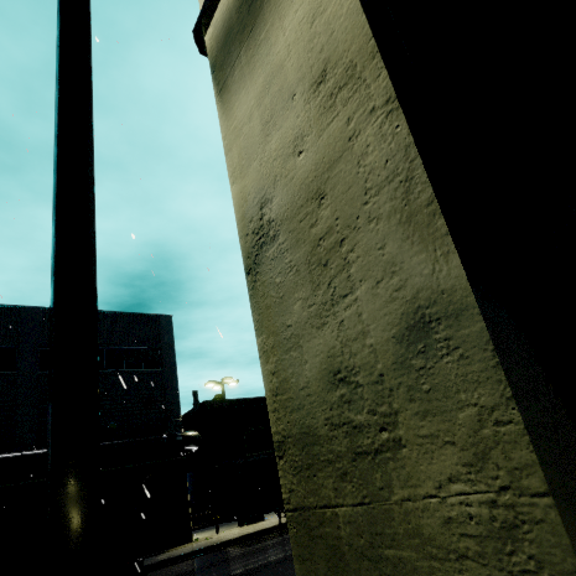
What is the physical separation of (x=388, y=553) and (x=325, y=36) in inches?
62.3

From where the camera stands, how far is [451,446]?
0.84m

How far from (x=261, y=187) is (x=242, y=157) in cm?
26

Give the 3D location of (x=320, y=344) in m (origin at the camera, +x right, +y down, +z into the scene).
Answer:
(0.11, 0.19, 1.25)

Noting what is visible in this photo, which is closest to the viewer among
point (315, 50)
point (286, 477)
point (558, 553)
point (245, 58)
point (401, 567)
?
point (558, 553)

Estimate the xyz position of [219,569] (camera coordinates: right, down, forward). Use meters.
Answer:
(-2.62, 10.89, 14.59)

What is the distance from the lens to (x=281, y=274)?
148cm

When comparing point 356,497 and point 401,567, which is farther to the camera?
point 356,497

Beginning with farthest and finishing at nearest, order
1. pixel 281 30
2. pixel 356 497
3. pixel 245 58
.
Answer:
pixel 245 58, pixel 281 30, pixel 356 497

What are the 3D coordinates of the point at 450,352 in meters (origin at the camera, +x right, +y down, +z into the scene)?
(0.37, 0.15, 0.87)

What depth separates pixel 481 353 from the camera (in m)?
0.81

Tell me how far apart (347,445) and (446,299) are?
0.51 m

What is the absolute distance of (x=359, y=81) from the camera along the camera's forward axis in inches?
48.4

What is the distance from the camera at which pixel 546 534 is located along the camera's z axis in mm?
662

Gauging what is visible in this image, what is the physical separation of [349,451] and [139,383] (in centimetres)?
2738

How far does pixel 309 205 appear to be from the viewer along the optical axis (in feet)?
4.53

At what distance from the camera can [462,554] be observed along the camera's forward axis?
784mm

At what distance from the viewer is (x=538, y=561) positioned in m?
0.67

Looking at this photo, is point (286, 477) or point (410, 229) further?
point (286, 477)

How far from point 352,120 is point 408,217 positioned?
41 cm

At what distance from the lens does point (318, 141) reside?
4.49 ft

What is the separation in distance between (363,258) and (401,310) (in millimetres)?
209

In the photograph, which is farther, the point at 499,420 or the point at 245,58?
the point at 245,58
